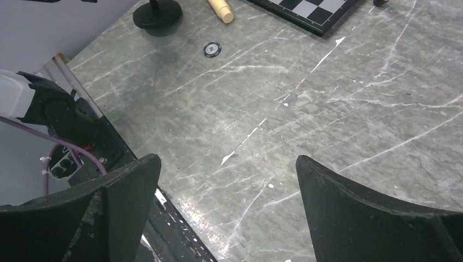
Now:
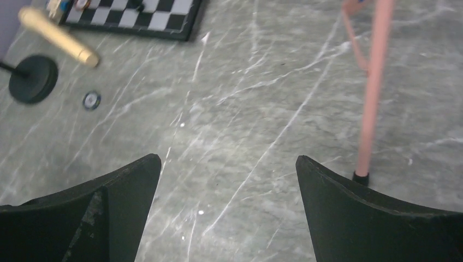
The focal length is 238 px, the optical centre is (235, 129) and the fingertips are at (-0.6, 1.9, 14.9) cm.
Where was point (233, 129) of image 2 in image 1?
[333, 129]
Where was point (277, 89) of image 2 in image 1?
[392, 114]
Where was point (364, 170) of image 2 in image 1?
out of view
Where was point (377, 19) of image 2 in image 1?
out of view
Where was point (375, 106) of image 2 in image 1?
out of view
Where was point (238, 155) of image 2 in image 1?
[328, 153]
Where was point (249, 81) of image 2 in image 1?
[366, 94]
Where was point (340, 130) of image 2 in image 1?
[445, 178]
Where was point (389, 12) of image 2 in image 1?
out of view
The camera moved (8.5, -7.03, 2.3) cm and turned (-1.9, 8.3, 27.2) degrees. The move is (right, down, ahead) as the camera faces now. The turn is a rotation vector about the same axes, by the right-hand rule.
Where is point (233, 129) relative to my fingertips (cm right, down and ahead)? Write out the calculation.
Match in image 1: (333, 129)
Lens distortion: small
Corrected for the turn = (333, 129) rotated by (1.9, -8.3, -27.2) degrees = (284, 86)
Disparity in x = 284 - 233 = 51 px
Pixels from centre = 284 - 235 = 49 px
Depth = (focal length * move right - pixels from centre * move ahead) / disparity = (238 * 8.5 - 49 * 2.3) / 51 = (2023 - 112.7) / 51 = 1910.3 / 51 = 37.5 cm
Right of the camera = (x - centre x) * depth / focal length = (233 - 235) * 37.5 / 238 = -0.3 cm
Down from the camera = (y - centre y) * depth / focal length = (129 - 129) * 37.5 / 238 = 0.0 cm
From the fingertips = (right, down, depth) - fingertips = (-0.3, 0.0, 37.5) - (-0.6, 1.9, 14.9) = (0.3, -1.9, 22.6) cm
Would the fingertips close on that exact spot? no
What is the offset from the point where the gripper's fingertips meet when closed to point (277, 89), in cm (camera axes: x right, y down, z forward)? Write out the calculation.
Match in image 1: (392, 114)
Lens distortion: small
Corrected for the turn = (392, 114) rotated by (1.9, -8.3, -27.2) degrees = (325, 50)
Disparity in x = 325 - 277 = 48 px
Pixels from centre = 325 - 235 = 90 px
Depth = (focal length * move right - pixels from centre * move ahead) / disparity = (238 * 8.5 - 90 * 2.3) / 48 = (2023 - 207) / 48 = 1816 / 48 = 37.8 cm
Right of the camera = (x - centre x) * depth / focal length = (277 - 235) * 37.8 / 238 = 6.7 cm
Down from the camera = (y - centre y) * depth / focal length = (89 - 129) * 37.8 / 238 = -6.4 cm
From the fingertips = (right, down, depth) - fingertips = (6.7, -6.4, 37.8) - (-0.6, 1.9, 14.9) = (7.3, -8.3, 22.9) cm
Would the fingertips close on that exact spot? no
